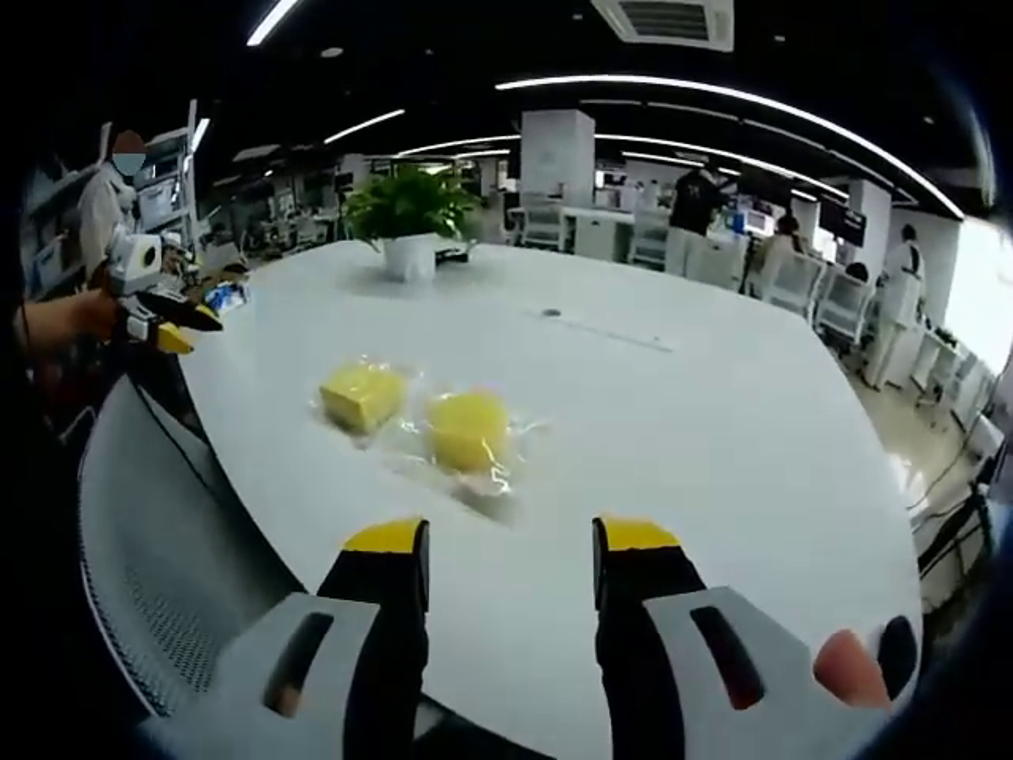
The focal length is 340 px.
The round yellow silicone block @ (469, 423) is roughly 72 millimetres across.
The camera sees the potted plant @ (413, 206) at a depth of 733 millimetres.
